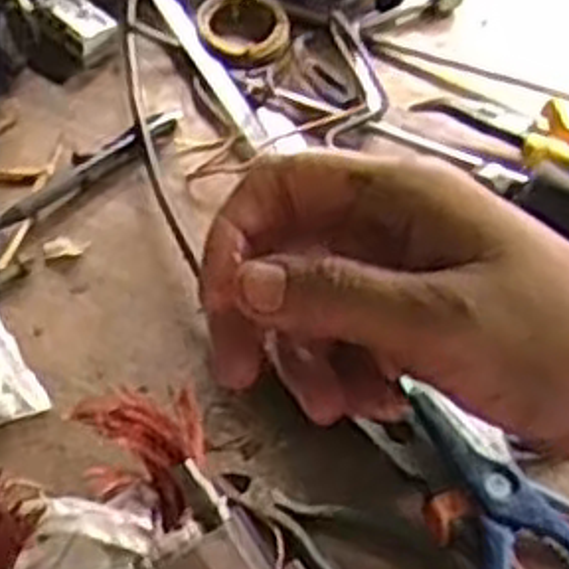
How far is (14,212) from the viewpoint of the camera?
62.2 centimetres

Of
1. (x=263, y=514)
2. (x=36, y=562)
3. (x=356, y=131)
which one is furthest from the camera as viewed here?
(x=356, y=131)

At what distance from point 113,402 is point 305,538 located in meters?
0.113

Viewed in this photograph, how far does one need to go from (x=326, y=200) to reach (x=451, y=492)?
0.251 m

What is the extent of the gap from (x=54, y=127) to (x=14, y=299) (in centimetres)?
11.7

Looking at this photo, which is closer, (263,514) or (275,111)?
(263,514)

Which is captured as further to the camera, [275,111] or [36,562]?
[275,111]

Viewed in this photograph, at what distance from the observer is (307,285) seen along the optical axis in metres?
0.303

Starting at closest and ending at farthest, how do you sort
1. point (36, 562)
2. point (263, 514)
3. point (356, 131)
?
point (36, 562)
point (263, 514)
point (356, 131)

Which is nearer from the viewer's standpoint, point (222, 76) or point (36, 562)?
point (36, 562)

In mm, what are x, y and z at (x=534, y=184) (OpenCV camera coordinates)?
(133, -53, 671)

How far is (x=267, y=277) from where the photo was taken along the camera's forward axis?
30.7cm

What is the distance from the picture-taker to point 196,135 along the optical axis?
2.257 feet

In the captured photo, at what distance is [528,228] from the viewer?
30.2 cm

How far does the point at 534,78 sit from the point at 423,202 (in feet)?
1.584

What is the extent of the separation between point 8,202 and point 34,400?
0.421 ft

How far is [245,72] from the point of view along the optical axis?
70.9 cm

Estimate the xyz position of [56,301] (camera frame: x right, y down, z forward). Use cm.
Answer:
(-11.7, 0.8, 60.4)

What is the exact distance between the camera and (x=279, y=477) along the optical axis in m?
0.553

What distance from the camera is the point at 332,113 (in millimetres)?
702

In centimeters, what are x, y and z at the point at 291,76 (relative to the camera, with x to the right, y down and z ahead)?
(0.3, -12.1, 71.3)

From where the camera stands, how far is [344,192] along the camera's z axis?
317mm

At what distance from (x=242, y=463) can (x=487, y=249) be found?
28.2 cm
